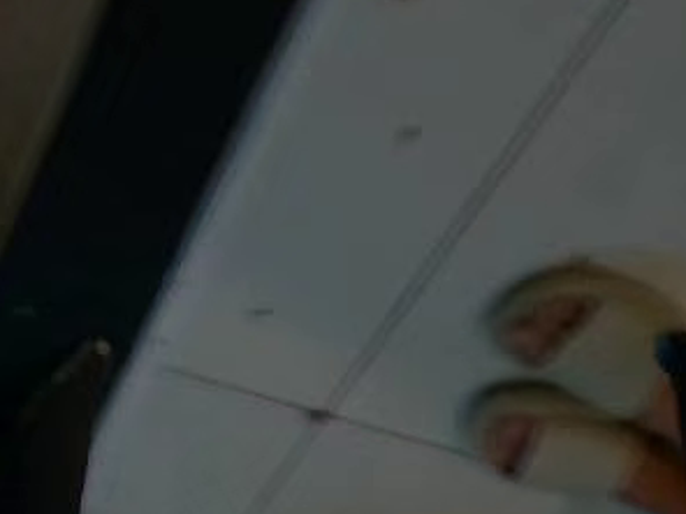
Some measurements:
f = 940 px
Which one's further back, the point at x=288, y=404 or the point at x=566, y=82? Answer in JSON.
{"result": "point at x=288, y=404"}

Range to the slipper at pixel x=566, y=383, in cm? Answer in JSON.
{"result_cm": 82.0}

Give the depth of the point at x=253, y=429 relative to the camera. Measure in cm. Answer in JSON.
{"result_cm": 84.6}

Judging from the image, how far is the slipper at pixel x=566, y=383 from the point at x=522, y=318, in cm? Answer in JSON.
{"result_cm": 8.2}

If I'm looking through this camera, how far away is the point at x=536, y=390, in cm? Answer in JSON.
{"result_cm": 83.6}

Depth to the point at x=587, y=415, please. Measure in cm. Answer in JSON.
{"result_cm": 84.2}

From the camera, how far is the point at x=253, y=343, in cm? Answer in JSON.
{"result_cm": 78.7}

How far are the point at x=566, y=82 and the point at x=536, y=390 from each other, in cm? Answer in JSON.
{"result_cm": 29.5}

